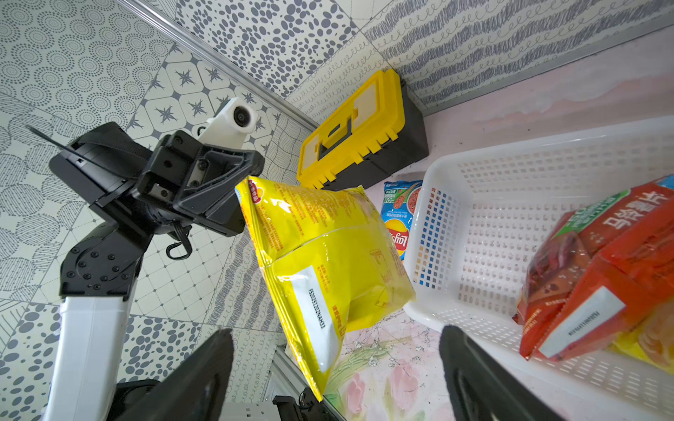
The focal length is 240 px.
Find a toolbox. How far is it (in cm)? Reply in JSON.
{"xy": [357, 132], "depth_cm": 53.6}
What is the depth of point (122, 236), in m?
0.249
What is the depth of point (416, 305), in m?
0.382
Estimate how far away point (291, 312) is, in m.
0.177
